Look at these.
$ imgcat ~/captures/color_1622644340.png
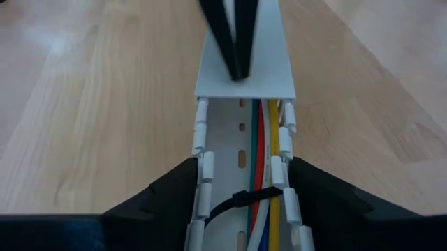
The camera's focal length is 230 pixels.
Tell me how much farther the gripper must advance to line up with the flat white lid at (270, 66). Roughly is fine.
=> 35 millimeters
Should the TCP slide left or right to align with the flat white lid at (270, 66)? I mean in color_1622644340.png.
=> right
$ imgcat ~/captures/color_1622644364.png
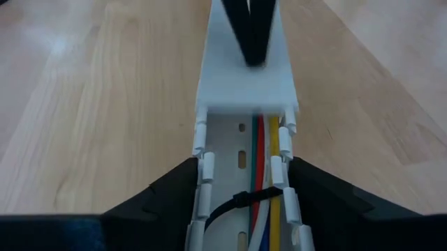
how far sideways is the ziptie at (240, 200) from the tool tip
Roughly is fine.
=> left 2 millimeters
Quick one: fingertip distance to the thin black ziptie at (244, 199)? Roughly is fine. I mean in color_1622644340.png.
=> 19 millimeters
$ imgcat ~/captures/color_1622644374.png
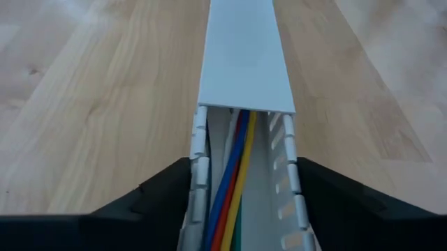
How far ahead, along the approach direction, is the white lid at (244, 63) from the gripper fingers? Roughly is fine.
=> 35 millimeters
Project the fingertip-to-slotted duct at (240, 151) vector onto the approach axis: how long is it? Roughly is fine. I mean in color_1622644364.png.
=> 29 millimeters
